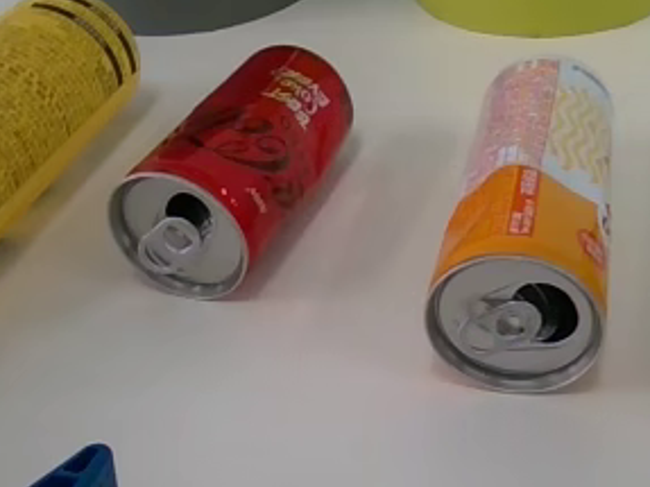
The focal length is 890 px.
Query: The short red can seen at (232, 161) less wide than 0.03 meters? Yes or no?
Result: No.
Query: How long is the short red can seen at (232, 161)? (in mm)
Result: ~111 millimeters.
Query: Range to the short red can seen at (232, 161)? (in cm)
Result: ~30.3 centimeters.
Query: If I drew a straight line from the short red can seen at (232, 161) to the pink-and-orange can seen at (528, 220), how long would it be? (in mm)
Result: ~109 millimeters.
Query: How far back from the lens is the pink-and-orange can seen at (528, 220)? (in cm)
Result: ~25.6 centimeters.
